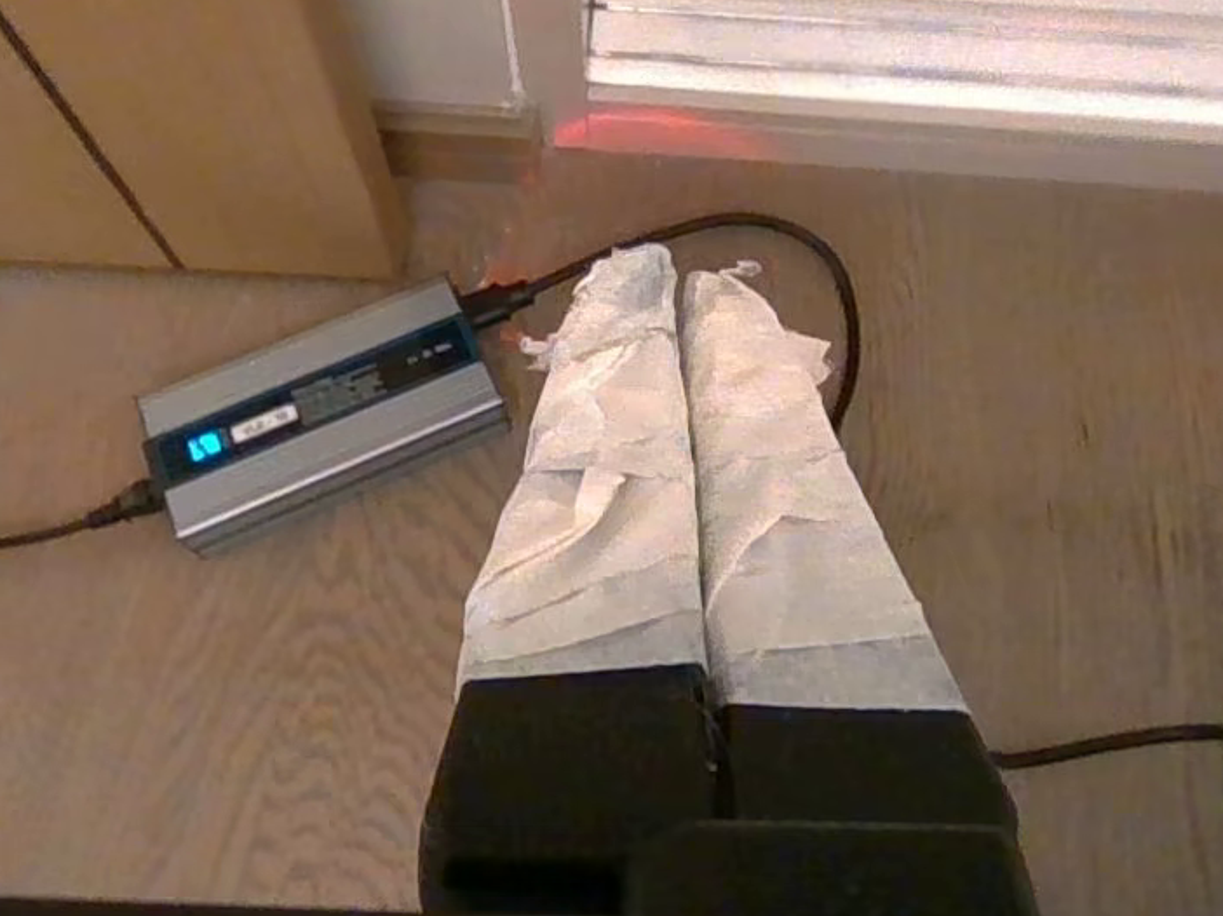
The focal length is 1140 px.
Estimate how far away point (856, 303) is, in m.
0.799
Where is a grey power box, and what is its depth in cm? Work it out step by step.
Position in the image: (366, 392)
Endpoints: (155, 483), (476, 348)
Size in pixels = √((476 - 155)² + (483 - 348)²) = 348 px
Real size ≈ 21.8 cm
Distance from the camera = focal length · real size / size in pixels = 1140 · 21.8 / 348 = 71.4 cm
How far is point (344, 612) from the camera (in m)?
0.723
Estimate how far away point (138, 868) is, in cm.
66.5
